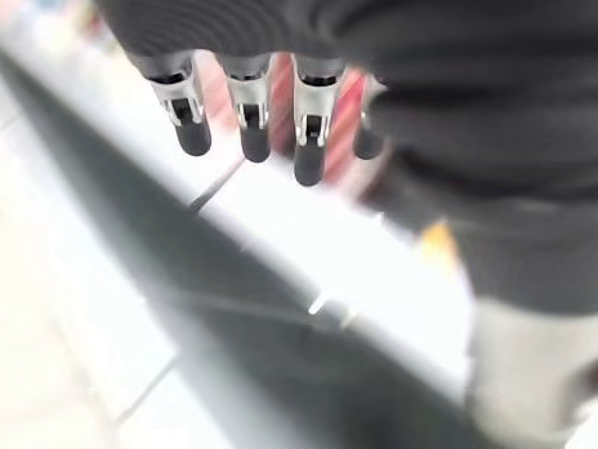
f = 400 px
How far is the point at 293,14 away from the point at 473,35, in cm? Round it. 4
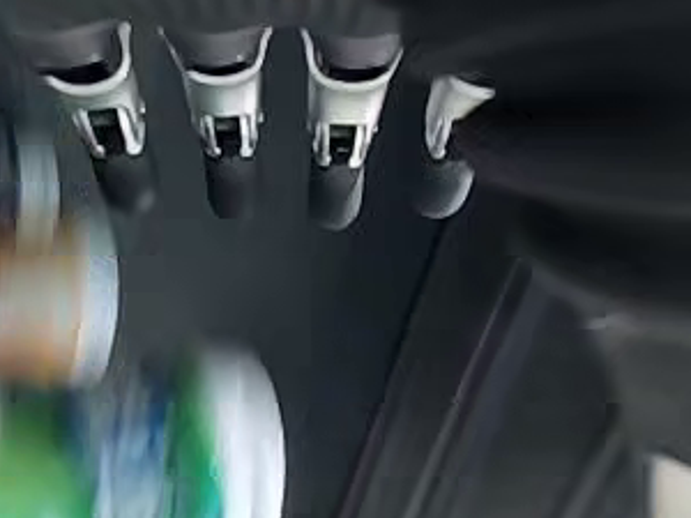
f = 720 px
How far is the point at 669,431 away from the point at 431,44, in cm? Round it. 5
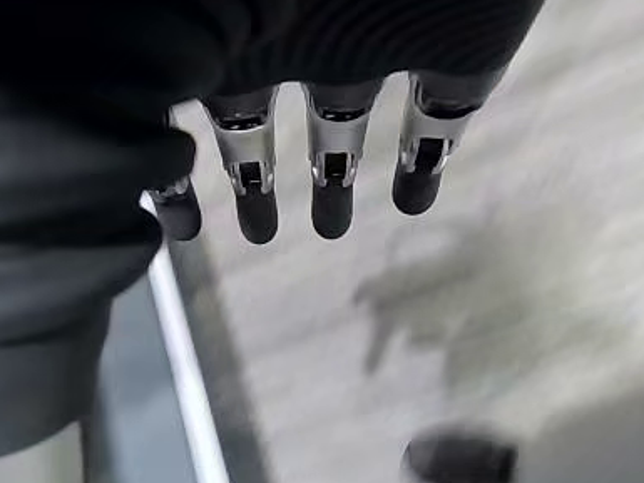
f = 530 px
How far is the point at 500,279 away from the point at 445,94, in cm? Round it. 44
